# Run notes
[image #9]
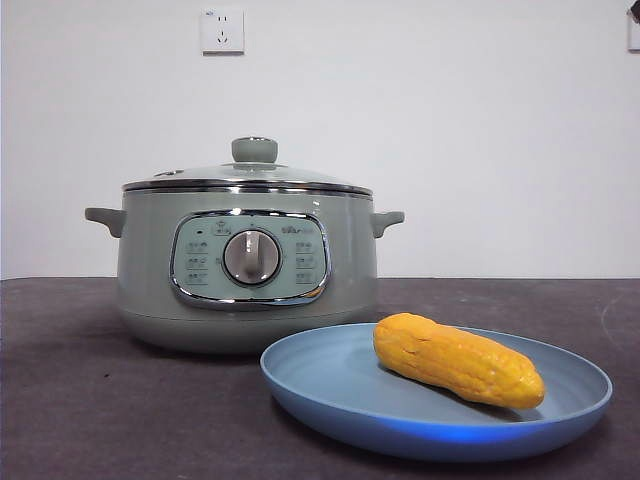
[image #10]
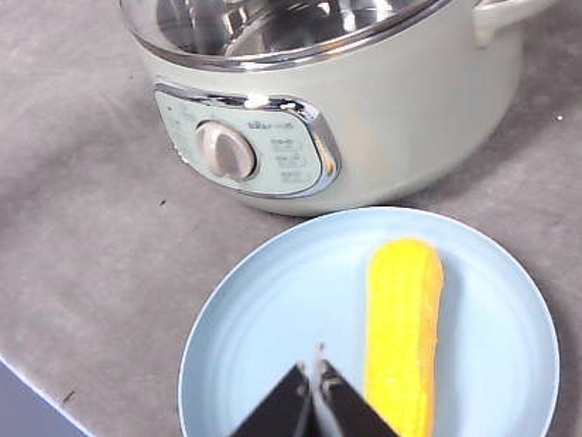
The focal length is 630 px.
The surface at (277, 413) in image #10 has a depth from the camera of 4.0 inches.
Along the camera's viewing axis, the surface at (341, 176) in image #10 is 14.6 inches out.
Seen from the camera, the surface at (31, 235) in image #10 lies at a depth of 19.6 inches.
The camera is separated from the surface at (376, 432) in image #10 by 3.8 inches.
